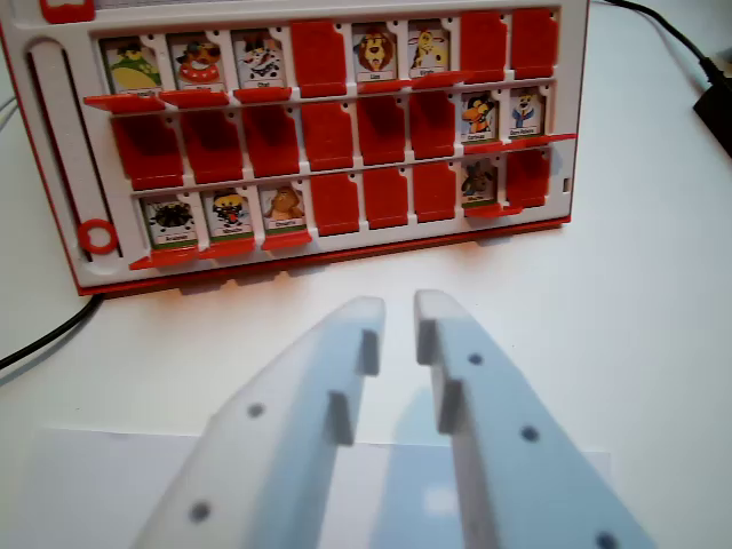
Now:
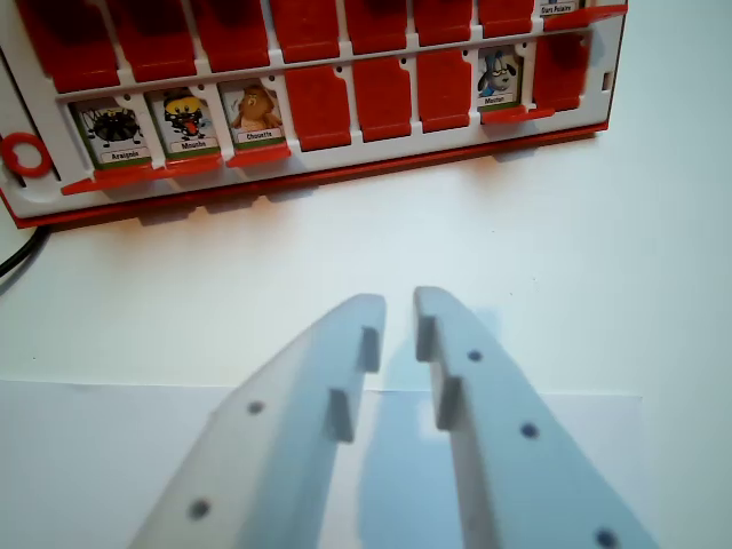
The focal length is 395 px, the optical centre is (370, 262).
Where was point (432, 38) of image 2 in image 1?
[425, 154]
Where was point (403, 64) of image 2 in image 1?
[402, 172]
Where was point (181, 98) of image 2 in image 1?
[227, 195]
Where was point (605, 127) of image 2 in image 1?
[568, 220]
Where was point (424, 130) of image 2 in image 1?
[418, 221]
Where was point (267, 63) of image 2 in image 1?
[297, 171]
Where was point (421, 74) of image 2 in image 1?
[416, 180]
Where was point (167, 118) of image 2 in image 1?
[214, 210]
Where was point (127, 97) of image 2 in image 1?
[186, 194]
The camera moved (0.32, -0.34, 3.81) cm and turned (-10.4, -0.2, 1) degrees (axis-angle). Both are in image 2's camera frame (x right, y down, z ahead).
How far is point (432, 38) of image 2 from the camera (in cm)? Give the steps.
Match in image 1: (425, 154)
Lens distortion: small
Corrected for the turn = (425, 154) rotated by (10.4, 0.2, -1) degrees = (428, 71)
Shift in y = 71 - 38 = 33 px
Pixels from centre = 71 - 262 = -191 px
Depth = (focal length * move down - pixels from centre * move ahead) / shift = (395 * (-0.34) - (-191) * 3.81) / 33 = (-134.3 - (-727.71)) / 33 = 593.41 / 33 = 18.0 cm
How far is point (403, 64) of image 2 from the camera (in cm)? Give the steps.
Match in image 1: (402, 172)
Lens distortion: small
Corrected for the turn = (402, 172) rotated by (10.4, 0.2, -1) degrees = (403, 92)
Shift in y = 92 - 64 = 28 px
Pixels from centre = 92 - 262 = -170 px
Depth = (focal length * move down - pixels from centre * move ahead) / shift = (395 * (-0.34) - (-170) * 3.81) / 28 = (-134.3 - (-647.7)) / 28 = 513.4 / 28 = 18.3 cm
